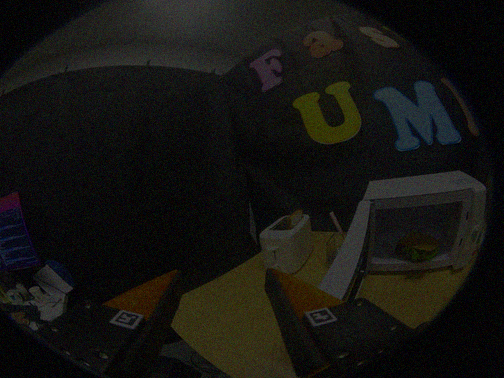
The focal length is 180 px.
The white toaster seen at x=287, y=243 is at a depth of 0.480 m.
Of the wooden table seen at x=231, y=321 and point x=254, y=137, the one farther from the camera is point x=254, y=137.
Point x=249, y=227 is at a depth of 1.072 m.
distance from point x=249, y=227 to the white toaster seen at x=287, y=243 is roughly 0.610 m
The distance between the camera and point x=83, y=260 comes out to 0.464 m.
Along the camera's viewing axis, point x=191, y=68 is 1.033 m out.
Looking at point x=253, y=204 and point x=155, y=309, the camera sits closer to point x=155, y=309.
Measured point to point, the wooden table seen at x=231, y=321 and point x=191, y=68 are 1.639 m apart.
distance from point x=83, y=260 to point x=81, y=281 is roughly 0.128 m
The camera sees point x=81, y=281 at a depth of 0.424 m.
